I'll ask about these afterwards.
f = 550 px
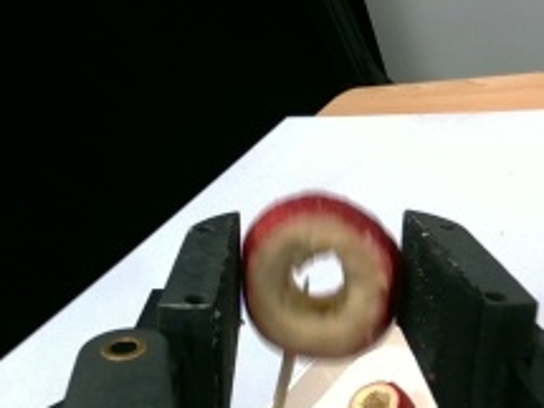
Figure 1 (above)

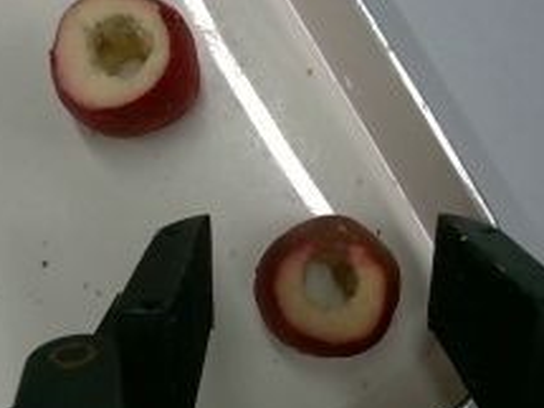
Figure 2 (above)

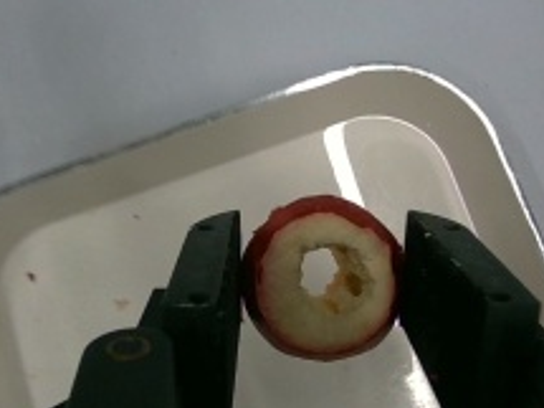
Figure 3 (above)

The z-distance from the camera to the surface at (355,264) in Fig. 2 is 0.106 meters.
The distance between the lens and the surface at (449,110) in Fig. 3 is 0.143 meters.
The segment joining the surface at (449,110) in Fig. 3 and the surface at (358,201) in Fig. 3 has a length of 0.034 meters.
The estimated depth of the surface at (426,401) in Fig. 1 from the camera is 0.257 meters.
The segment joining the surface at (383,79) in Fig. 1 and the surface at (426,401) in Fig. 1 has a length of 1.474 meters.
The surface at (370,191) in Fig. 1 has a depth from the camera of 0.445 meters.
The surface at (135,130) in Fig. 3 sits 0.162 meters from the camera.
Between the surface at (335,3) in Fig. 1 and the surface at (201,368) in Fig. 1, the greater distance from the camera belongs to the surface at (335,3) in Fig. 1.
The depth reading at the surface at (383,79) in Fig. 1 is 1.634 meters.
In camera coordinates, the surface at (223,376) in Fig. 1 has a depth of 0.073 meters.
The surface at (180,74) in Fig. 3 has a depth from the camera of 0.164 meters.
